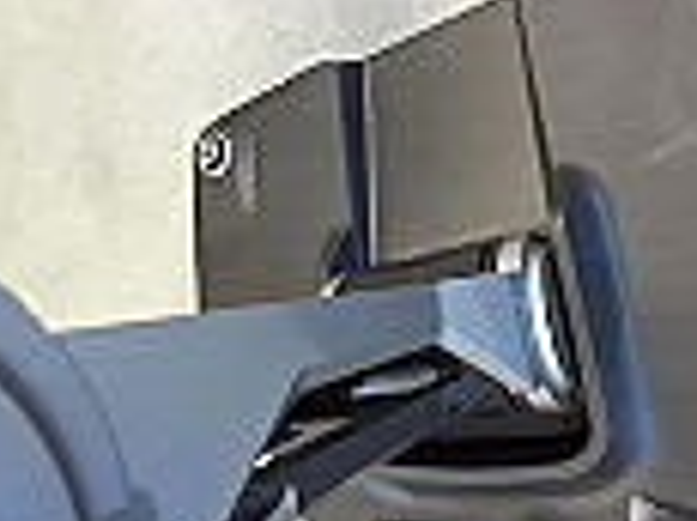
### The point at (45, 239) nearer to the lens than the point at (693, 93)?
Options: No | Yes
No

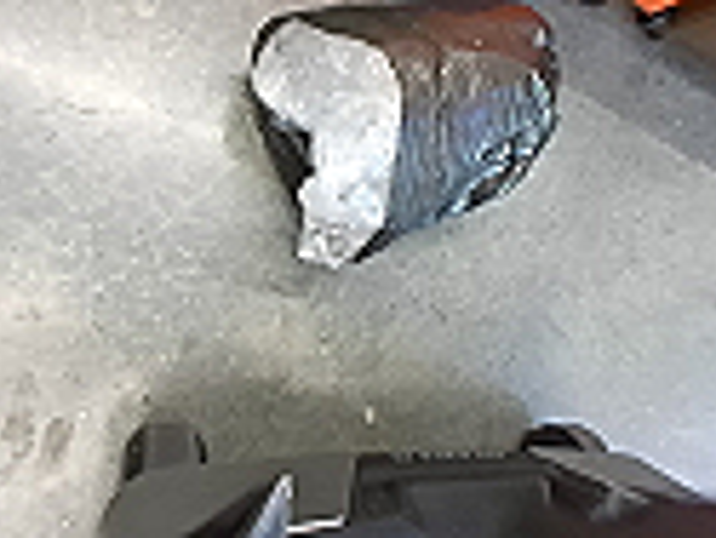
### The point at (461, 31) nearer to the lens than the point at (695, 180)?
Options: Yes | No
Yes

